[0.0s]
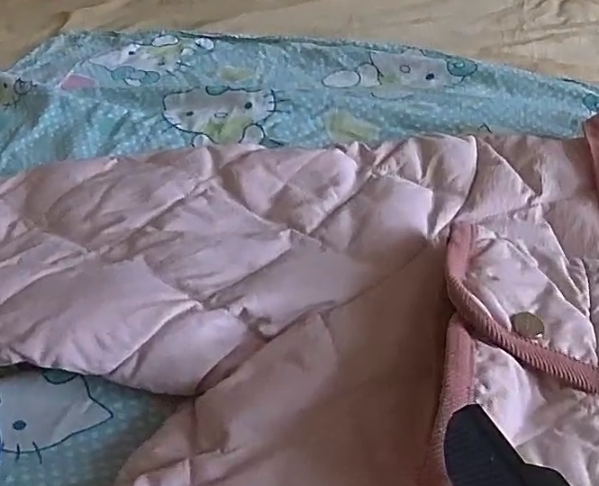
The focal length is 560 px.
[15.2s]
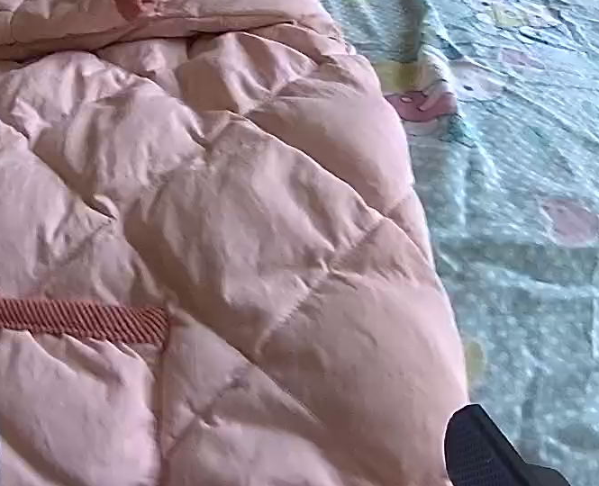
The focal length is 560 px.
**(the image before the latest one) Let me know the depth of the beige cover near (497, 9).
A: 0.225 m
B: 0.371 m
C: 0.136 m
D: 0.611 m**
D

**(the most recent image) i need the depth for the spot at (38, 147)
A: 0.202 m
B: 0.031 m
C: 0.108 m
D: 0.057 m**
A

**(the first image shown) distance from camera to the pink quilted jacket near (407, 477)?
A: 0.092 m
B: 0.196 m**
B

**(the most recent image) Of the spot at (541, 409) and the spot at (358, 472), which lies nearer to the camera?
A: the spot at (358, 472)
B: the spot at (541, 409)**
A

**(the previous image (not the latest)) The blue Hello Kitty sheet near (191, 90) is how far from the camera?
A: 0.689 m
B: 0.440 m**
B

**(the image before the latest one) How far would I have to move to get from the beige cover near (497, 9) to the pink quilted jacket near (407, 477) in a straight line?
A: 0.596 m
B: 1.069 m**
A

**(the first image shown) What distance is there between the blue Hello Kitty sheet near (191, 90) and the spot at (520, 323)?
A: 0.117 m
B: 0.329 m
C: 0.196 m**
B

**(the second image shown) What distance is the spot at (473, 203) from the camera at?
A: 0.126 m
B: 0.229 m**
B

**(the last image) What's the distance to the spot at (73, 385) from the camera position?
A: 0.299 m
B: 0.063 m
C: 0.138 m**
C

